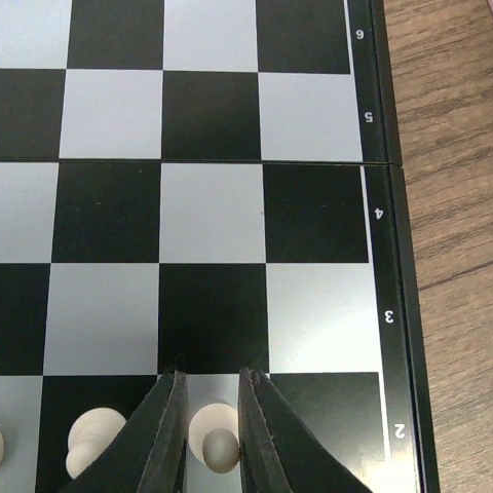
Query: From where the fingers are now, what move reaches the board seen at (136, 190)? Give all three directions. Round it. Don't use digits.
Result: Two centimetres left, four centimetres up and five centimetres forward
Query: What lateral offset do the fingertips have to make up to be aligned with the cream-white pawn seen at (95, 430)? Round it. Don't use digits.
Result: Three centimetres left
